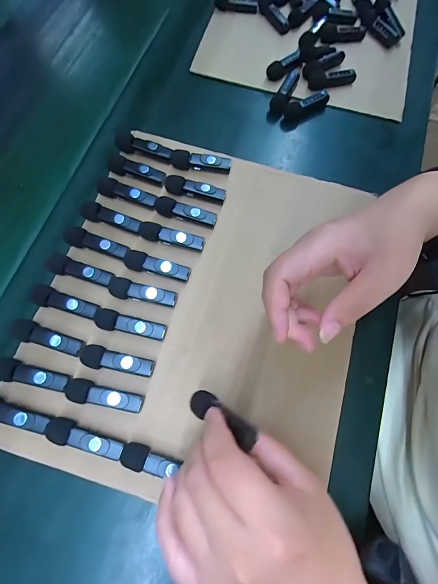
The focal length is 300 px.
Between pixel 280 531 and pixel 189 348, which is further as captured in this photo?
pixel 189 348

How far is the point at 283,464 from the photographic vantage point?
188mm

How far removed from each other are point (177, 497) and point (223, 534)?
3.6cm

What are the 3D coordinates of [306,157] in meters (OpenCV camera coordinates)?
(0.112, -0.172, 0.383)

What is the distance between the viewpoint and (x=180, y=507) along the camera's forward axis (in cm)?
17.0

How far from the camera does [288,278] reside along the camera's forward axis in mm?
188

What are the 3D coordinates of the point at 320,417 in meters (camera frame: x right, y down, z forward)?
(0.090, 0.111, 0.266)

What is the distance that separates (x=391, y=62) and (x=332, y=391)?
1.655ft

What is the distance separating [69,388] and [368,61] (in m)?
0.587

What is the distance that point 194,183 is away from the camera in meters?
0.318

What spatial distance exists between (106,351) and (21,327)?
0.080 meters

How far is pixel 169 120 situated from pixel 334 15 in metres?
0.286

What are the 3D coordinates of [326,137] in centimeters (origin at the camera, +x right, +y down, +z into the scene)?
(14.0, -20.1, 39.1)

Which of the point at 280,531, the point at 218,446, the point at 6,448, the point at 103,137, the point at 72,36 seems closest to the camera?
the point at 280,531

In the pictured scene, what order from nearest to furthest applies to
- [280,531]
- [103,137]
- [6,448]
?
[280,531] < [6,448] < [103,137]

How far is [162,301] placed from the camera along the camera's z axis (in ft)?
0.926

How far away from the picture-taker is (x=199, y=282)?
0.303 meters

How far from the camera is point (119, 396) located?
254 mm

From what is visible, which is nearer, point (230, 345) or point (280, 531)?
point (280, 531)

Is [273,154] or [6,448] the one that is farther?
[273,154]

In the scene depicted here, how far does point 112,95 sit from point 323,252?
0.400 m

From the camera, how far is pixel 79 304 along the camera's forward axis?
0.908ft

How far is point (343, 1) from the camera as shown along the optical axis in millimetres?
446
